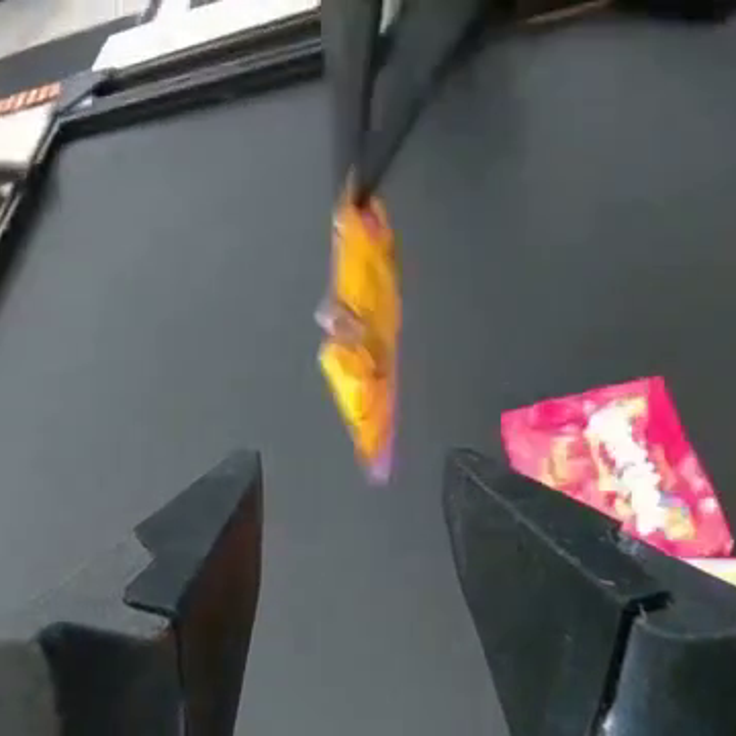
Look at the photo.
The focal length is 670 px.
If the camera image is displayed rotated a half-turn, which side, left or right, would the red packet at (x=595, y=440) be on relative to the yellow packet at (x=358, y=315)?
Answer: left
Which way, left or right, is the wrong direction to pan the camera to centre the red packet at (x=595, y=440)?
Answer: left
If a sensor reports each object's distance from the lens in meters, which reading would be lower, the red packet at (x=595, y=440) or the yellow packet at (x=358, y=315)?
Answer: the yellow packet
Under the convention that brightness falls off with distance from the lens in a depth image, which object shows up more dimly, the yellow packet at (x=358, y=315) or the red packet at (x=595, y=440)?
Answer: the red packet
